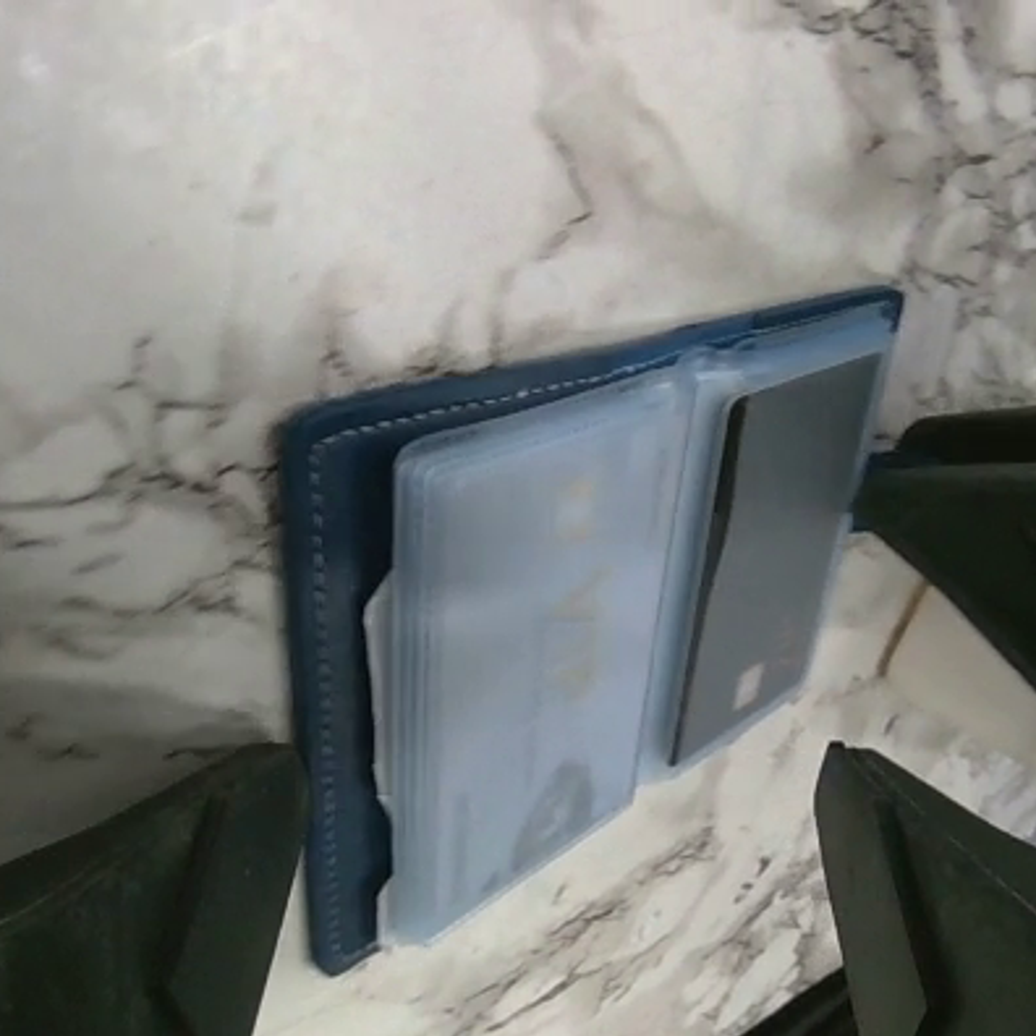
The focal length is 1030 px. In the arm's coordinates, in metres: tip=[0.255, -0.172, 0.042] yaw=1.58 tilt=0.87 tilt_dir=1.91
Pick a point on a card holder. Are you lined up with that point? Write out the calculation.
Card holder: at (344, 446)
Spot straight below the gripper: (456, 709)
Gap right in the picture ~ -0.009 m
Gap up in the picture ~ 0.045 m
Picture right, in the arm's axes = (cos(yaw), sin(yaw)) = (cos(1.58), sin(1.58)) = (-0.009, 1.000)
Picture up, in the arm's axes = (-sin(yaw), cos(yaw)) = (-1.000, -0.009)
Move = gap right * picture right + gap up * picture up = -0.009 * (-0.009, 1.000) + 0.045 * (-1.000, -0.009) = (-0.045, -0.009) m
Goal = tip + move = (0.255, -0.172) + (-0.045, -0.009) = (0.210, -0.181) m
Length of the move = sqrt((-0.045)**2 + (-0.009)**2) = 0.046 m
Lined up (within 0.02 m)? 0.046 >= 0.02, so no
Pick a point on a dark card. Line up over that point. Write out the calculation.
Dark card: at (791, 432)
Spot straight below the gripper: (456, 709)
Gap right in the picture ~ 0.087 m
Gap up in the picture ~ 0.018 m
Picture right, in the arm's axes = (cos(yaw), sin(yaw)) = (cos(1.58), sin(1.58)) = (-0.009, 1.000)
Picture up, in the arm's axes = (-sin(yaw), cos(yaw)) = (-1.000, -0.009)
Move = gap right * picture right + gap up * picture up = 0.087 * (-0.009, 1.000) + 0.018 * (-1.000, -0.009) = (-0.019, 0.087) m
Goal = tip + move = (0.255, -0.172) + (-0.019, 0.087) = (0.236, -0.085) m
Length of the move = sqrt((-0.019)**2 + 0.087**2) = 0.089 m
Lined up before moving (within 0.02 m)? 0.089 >= 0.02, so no
